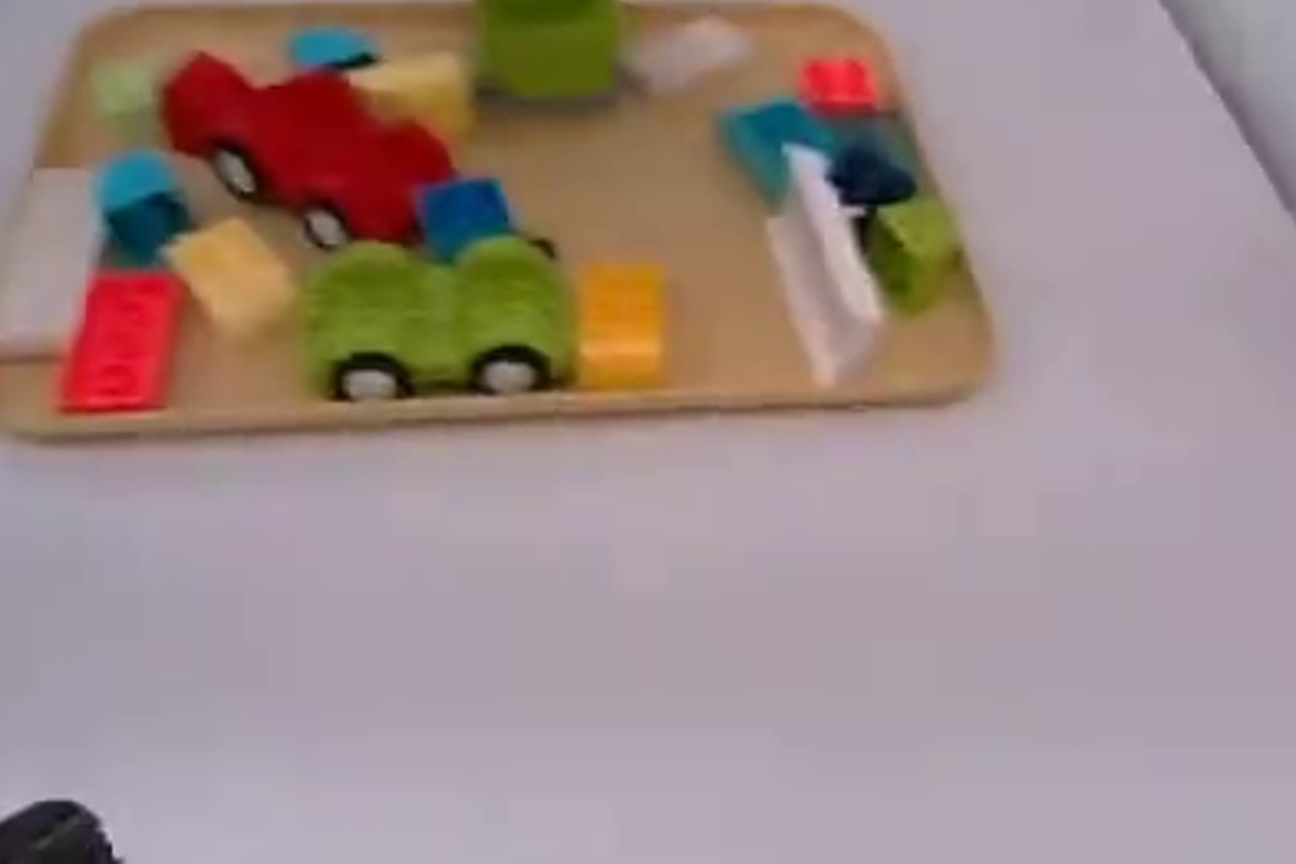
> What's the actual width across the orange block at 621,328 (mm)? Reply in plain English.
Edge to edge, the orange block at 621,328 spans 33 mm.
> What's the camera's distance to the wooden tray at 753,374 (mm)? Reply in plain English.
The camera sees the wooden tray at 753,374 at a depth of 492 mm.
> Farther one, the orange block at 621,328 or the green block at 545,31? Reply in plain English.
Out of the orange block at 621,328 and the green block at 545,31, the one further from the camera is the green block.
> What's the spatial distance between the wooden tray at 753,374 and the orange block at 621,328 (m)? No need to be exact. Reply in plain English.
From the wooden tray at 753,374 to the orange block at 621,328 it is 0.05 m.
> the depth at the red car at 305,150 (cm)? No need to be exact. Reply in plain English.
The distance from the camera to the red car at 305,150 is 51 cm.
